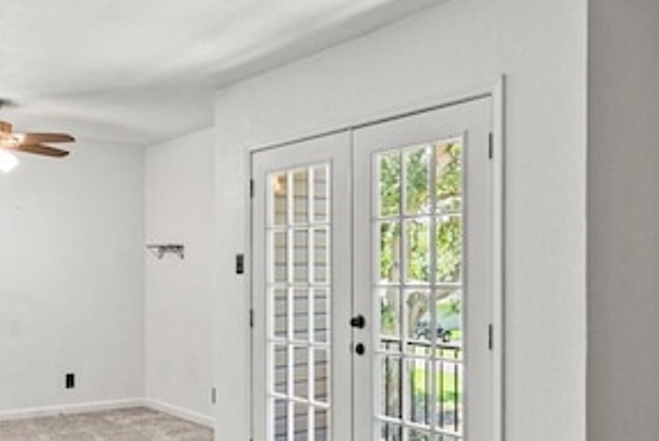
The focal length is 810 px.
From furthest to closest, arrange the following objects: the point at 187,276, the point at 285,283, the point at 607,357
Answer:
the point at 187,276, the point at 285,283, the point at 607,357

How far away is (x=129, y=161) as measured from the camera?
7.44 meters

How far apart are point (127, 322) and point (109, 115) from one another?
6.79ft

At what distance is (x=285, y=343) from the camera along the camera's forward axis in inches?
182

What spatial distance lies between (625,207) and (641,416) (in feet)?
2.77

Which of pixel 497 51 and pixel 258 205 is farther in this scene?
pixel 258 205

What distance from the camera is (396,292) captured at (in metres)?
3.94

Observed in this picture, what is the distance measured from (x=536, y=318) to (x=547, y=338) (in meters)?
0.10

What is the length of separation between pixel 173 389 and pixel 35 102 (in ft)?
9.14

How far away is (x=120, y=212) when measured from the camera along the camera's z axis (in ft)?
24.1

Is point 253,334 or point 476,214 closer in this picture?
point 476,214

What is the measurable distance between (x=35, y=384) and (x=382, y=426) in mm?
3947

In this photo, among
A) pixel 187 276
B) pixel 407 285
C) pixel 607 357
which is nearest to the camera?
pixel 607 357

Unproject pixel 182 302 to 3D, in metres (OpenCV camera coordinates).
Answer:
(-1.30, 0.72, 6.98)

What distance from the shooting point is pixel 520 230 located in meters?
3.40

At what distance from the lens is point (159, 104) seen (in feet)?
19.0

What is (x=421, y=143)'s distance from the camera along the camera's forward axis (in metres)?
3.84

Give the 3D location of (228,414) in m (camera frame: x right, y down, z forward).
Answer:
(-0.65, 1.24, 5.02)

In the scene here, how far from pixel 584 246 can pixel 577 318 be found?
10.7 inches

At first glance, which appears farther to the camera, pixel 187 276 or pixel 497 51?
pixel 187 276

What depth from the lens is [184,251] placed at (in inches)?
274

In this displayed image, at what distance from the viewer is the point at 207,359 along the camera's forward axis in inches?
259

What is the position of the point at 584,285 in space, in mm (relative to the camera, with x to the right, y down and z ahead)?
(953, 257, 3144)
